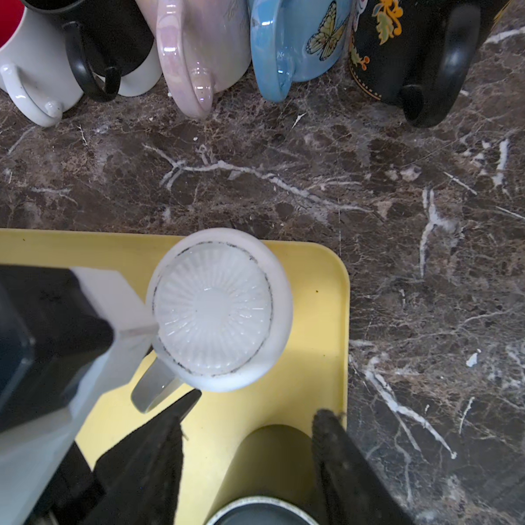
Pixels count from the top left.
Horizontal side of the yellow tray at 305,385 where the fingertips appear: left
In the image, the sideways direction away from the black mug at 416,40 for the gripper is left.
Best lateral move for the gripper to clear the white mug at 220,292: right.
Toward the yellow tray at 305,385, the white mug at 220,292 must move in the image in this vertical direction: down.
Gripper direction (vertical, image) to get closer to the black mug at 416,40: up.
